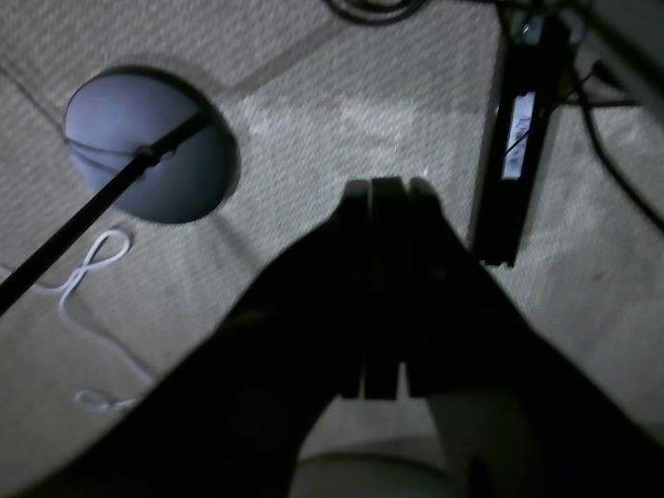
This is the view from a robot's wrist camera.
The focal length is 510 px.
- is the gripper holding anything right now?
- nothing that can be seen
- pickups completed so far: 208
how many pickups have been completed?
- 208 pickups have been completed so far.
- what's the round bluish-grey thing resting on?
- the grey textured carpet
- What's the straight distance from the spot at (178, 260) over to the carpeted floor @ (307, 5)? Measure in m. Round it. Tell me briefly.
- It's about 0.41 m.
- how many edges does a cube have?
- a cube has 12 edges.
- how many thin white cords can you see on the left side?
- there's one thin white cord.
- How far from the camera would you say the spot at (235, 31) is? Measure in m. Round it. Tell me briefly.
- The spot at (235, 31) sits about 0.55 m away.
